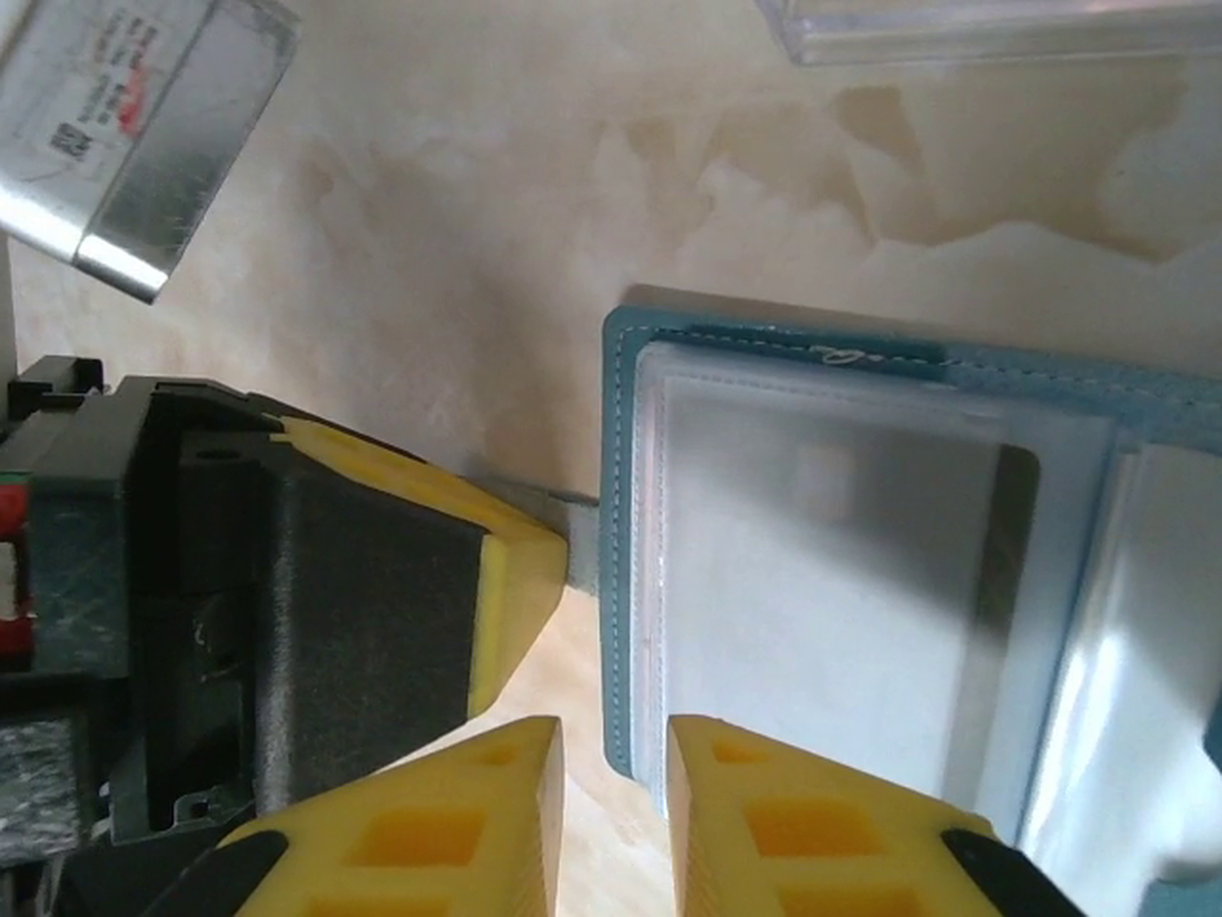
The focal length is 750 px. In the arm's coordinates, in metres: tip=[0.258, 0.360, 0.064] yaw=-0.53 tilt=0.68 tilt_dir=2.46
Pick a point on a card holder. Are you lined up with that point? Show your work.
Card holder: pixel (854, 524)
Going straight down, the gripper lands at: (770, 612)
Error right in the picture: about 0.012 m
Error up in the picture: about 0.020 m
Picture right, in the arm's axes = (cos(yaw), sin(yaw)) = (cos(-0.53), sin(-0.53)) = (0.863, -0.506)
Picture up, in the arm's axes = (-sin(yaw), cos(yaw)) = (0.506, 0.863)
Move = error right * picture right + error up * picture up = 0.012 * (0.863, -0.506) + 0.020 * (0.506, 0.863) = (0.020, 0.011) m
Goal = tip + move = (0.258, 0.360) + (0.020, 0.011) = (0.278, 0.371) m
Distance to move = sqrt(0.020^2 + 0.011^2) = 0.023 m
Lined up (within 0.02 m)? 0.023 >= 0.02, so no
